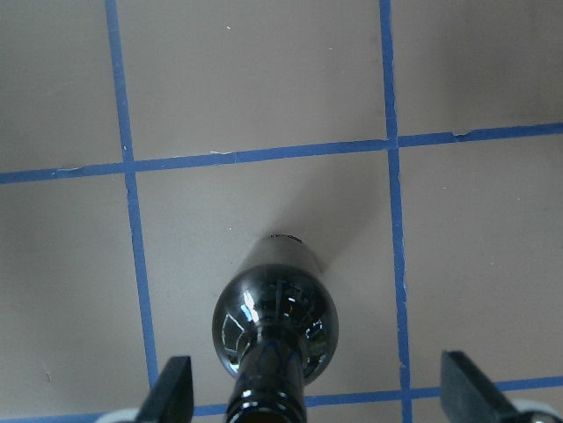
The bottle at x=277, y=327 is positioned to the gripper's left.
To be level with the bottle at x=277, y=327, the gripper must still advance 4.3 centimeters.
